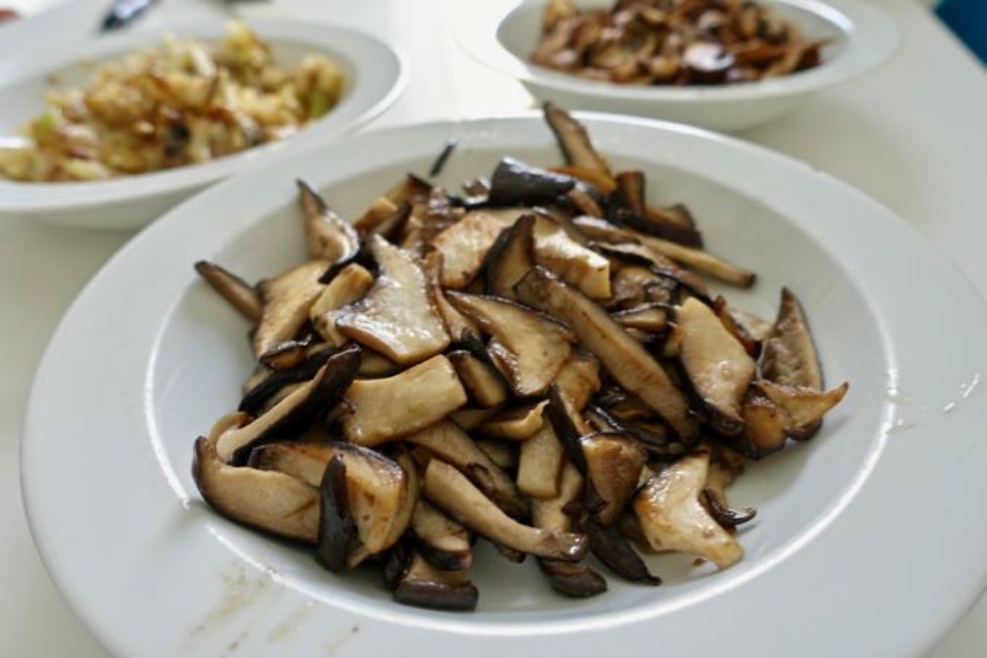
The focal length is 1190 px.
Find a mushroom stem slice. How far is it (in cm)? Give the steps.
Pixel: (610, 347)
Endpoints: (529, 272), (697, 427)
Span in the image = √((697 − 529)² + (427 − 272)²) = 229 px
Actual span ≈ 6.3 cm
Distance = focal length × actual span / span in the image = 1190 × 6.3 / 229 = 32.7 cm
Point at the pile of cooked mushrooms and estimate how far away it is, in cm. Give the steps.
Pixel: (507, 384)
Endpoints: (199, 442), (844, 384)
Span in the image = √((844 − 199)² + (442 − 384)²) = 648 px
Actual span ≈ 17.3 cm
Distance = focal length × actual span / span in the image = 1190 × 17.3 / 648 = 31.8 cm
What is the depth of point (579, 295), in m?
0.336
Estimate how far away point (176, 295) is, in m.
0.350
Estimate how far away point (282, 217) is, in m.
0.392
